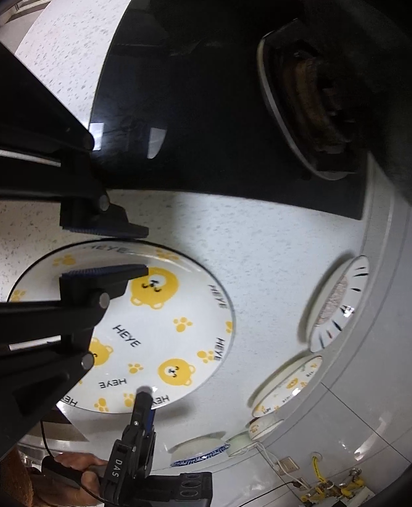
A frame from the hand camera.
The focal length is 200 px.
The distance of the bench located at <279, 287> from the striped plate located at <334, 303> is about nineteen centimetres.
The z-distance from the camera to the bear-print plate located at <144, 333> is sixteen centimetres.
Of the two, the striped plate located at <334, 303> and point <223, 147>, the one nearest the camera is point <223, 147>.
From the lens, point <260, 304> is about twenty-two centimetres away.
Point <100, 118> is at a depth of nine centimetres.
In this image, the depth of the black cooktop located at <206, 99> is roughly twelve centimetres.
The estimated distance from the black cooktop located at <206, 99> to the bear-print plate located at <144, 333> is twenty centimetres.
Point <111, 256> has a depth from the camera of eleven centimetres.
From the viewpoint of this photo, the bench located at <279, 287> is twenty-two centimetres away.
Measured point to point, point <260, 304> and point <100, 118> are twenty-three centimetres apart.
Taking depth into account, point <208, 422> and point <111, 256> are forty centimetres apart.
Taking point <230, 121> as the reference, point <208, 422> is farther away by seventeen centimetres.
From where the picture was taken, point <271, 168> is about sixteen centimetres away.
